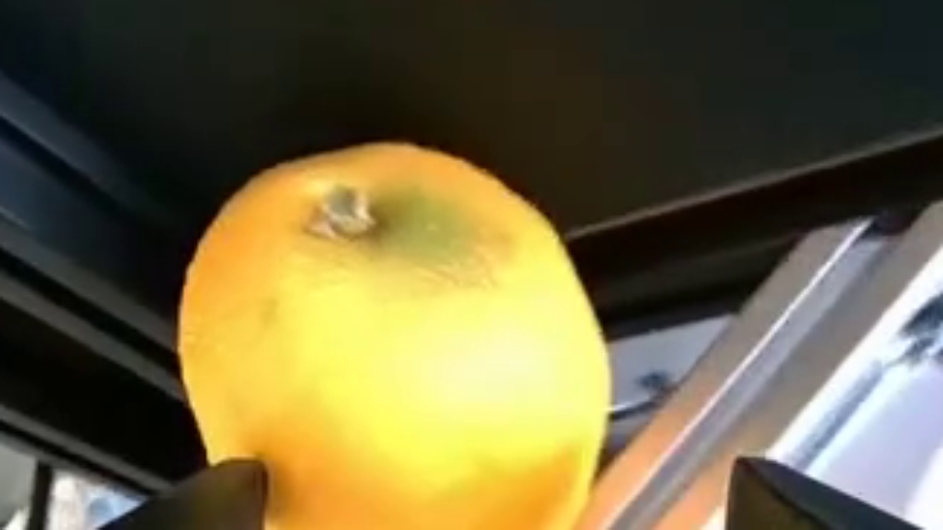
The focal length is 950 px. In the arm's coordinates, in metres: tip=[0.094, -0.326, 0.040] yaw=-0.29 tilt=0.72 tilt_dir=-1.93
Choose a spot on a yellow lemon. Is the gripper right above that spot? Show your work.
Yellow lemon: pixel (394, 374)
Spot straight below the gripper: (465, 495)
Error right in the picture: about -0.009 m
Error up in the picture: about 0.009 m
Picture right, in the arm's axes = (cos(yaw), sin(yaw)) = (cos(-0.29), sin(-0.29)) = (0.958, -0.286)
Picture up, in the arm's axes = (-sin(yaw), cos(yaw)) = (0.286, 0.958)
Move = error right * picture right + error up * picture up = -0.009 * (0.958, -0.286) + 0.009 * (0.286, 0.958) = (-0.006, 0.011) m
Goal = tip + move = (0.094, -0.326) + (-0.006, 0.011) = (0.088, -0.315) m
Length of the move = sqrt((-0.006)^2 + 0.011^2) = 0.013 m
Lined up (within 0.02 m)? 0.013 < 0.02, so yes
